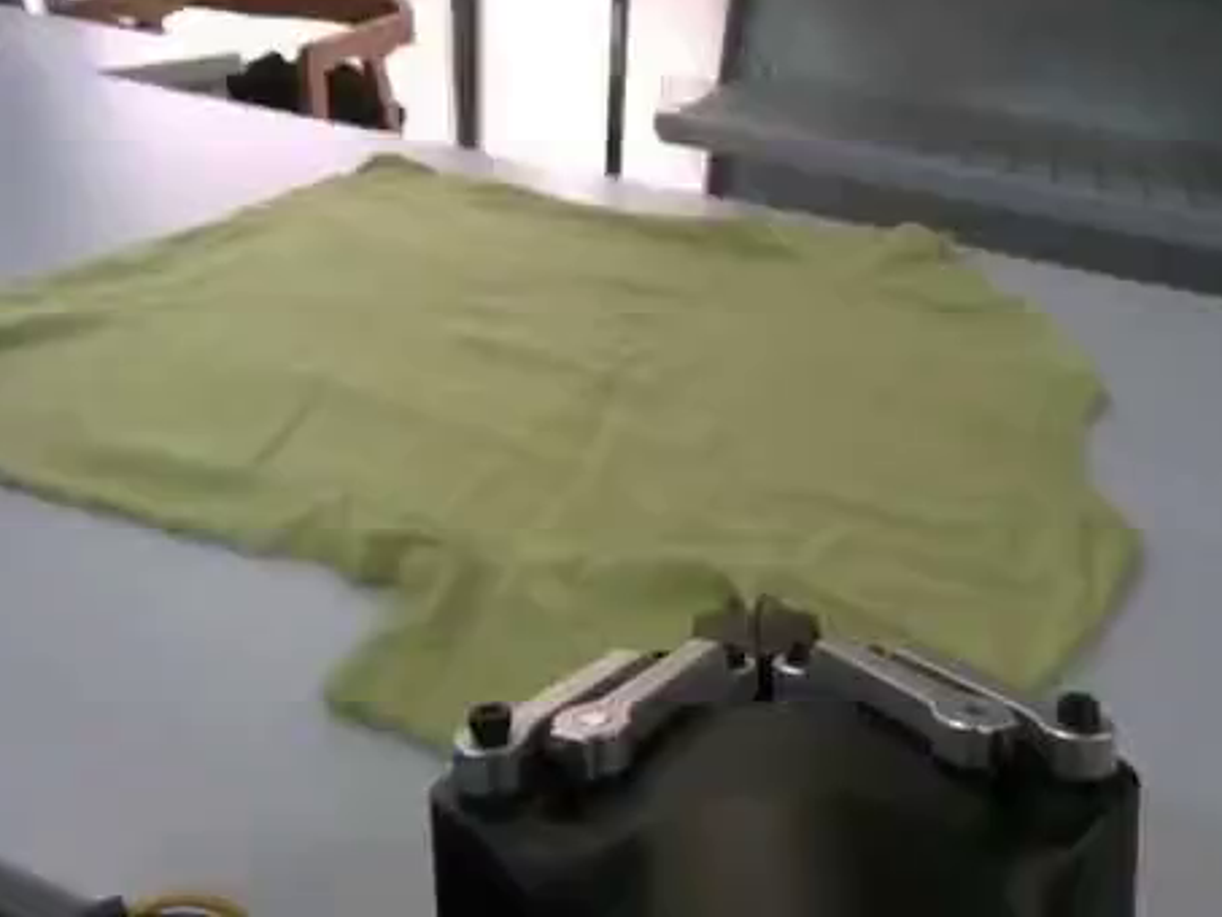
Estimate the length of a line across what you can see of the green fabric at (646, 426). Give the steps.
Physical size: about 46.6 cm
Edge pixels: (23, 487), (1097, 383)
Size in pixels = sqrt((1097 - 23)^2 + (487 - 383)^2) = 1079 px
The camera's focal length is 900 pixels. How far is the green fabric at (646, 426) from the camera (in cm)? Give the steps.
Distance = focal length * physical size / size in pixels = 900 * 46.6 / 1079 = 38.9 cm
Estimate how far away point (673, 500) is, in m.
0.340
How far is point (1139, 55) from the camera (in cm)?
131.1
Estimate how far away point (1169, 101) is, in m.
1.325
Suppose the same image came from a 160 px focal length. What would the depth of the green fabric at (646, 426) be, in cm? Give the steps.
Distance = focal length * physical size / size in pixels = 160 * 46.6 / 1079 = 6.9 cm
